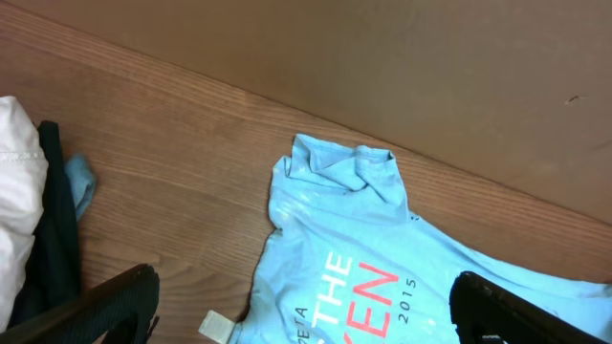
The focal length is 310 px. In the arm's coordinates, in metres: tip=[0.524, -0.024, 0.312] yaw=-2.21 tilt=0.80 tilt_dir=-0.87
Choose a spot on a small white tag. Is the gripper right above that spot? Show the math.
Small white tag: pixel (217, 325)
Spot straight below the gripper: (245, 276)
Gap right in the image: about -0.029 m
Gap up in the image: about -0.055 m
Image right, in the arm's axes = (cos(yaw), sin(yaw)) = (cos(-2.21), sin(-2.21)) = (-0.597, -0.803)
Image up, in the arm's axes = (-sin(yaw), cos(yaw)) = (0.803, -0.597)
Move = gap right * image right + gap up * image up = -0.029 * (-0.597, -0.803) + (-0.055) * (0.803, -0.597) = (-0.027, 0.056) m
Target = tip + move = (0.524, -0.024) + (-0.027, 0.056) = (0.497, 0.032) m
Length of the move = sqrt((-0.027)^2 + 0.056^2) = 0.062 m
Lined up (within 0.02 m)? 0.062 >= 0.02, so no
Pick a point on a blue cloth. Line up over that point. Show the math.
Blue cloth: pixel (81, 178)
Spot straight below the gripper: (245, 276)
Gap right in the image: about -0.186 m
Gap up in the image: about 0.099 m
Image right, in the arm's axes = (cos(yaw), sin(yaw)) = (cos(-2.21), sin(-2.21)) = (-0.597, -0.803)
Image up, in the arm's axes = (-sin(yaw), cos(yaw)) = (0.803, -0.597)
Move = gap right * image right + gap up * image up = -0.186 * (-0.597, -0.803) + 0.099 * (0.803, -0.597) = (0.191, 0.090) m
Target = tip + move = (0.524, -0.024) + (0.191, 0.090) = (0.715, 0.066) m
Length of the move = sqrt(0.191^2 + 0.090^2) = 0.211 m
Lined up already (within 0.02 m)? 0.211 >= 0.02, so no
